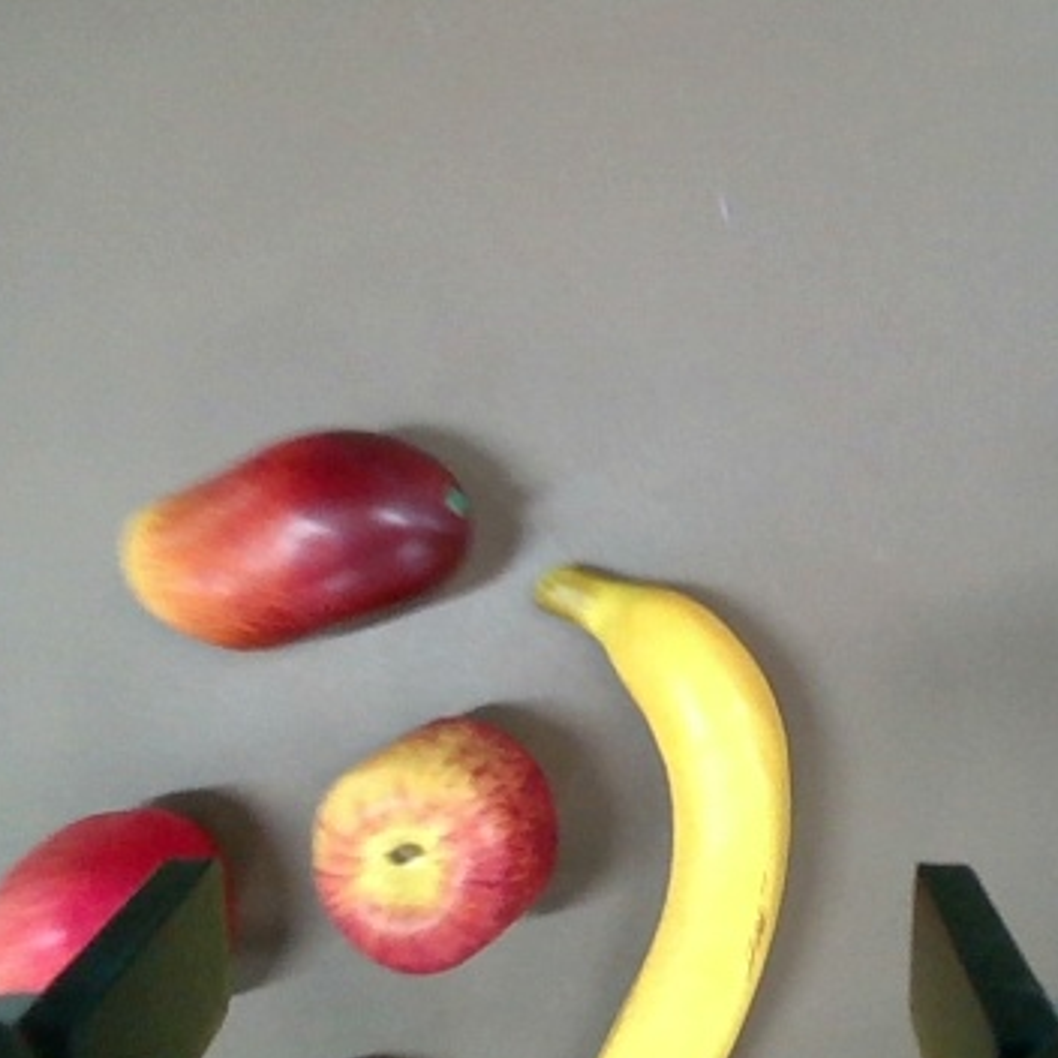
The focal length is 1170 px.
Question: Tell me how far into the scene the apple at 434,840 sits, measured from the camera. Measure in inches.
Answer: 13.3 inches.

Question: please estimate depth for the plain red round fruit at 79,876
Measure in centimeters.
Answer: 36.8 centimeters.

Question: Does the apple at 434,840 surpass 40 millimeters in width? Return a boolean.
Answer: True

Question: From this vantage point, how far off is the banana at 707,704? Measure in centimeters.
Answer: 34.7 centimeters.

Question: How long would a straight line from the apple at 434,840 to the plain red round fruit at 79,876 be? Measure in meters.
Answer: 0.124 meters.

